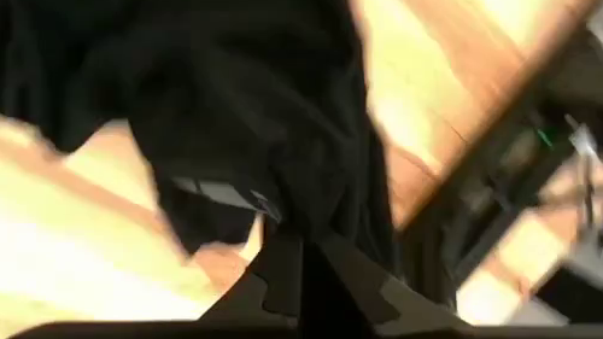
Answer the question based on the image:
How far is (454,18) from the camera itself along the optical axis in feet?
0.842

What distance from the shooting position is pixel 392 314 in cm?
6.1

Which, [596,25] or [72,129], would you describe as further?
[596,25]

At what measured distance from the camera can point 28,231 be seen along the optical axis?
20.4 centimetres

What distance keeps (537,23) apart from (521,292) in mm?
256

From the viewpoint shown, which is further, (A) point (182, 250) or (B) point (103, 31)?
(A) point (182, 250)

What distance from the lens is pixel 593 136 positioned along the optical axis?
0.253 metres

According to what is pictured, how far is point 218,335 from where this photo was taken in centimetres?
3.4

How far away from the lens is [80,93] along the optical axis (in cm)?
18.3

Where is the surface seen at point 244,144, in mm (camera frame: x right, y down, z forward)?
(-32, -14, 212)

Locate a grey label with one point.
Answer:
[220, 192]

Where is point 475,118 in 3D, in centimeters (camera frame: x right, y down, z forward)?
(12.6, -3.7, 29.5)

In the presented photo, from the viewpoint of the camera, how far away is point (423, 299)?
0.219 feet

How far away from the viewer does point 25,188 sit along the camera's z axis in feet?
0.642

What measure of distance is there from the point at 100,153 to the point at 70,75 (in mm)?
44

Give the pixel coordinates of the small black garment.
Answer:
(297, 214)

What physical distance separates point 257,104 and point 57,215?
128 millimetres

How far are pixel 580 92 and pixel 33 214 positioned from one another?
1.064 ft
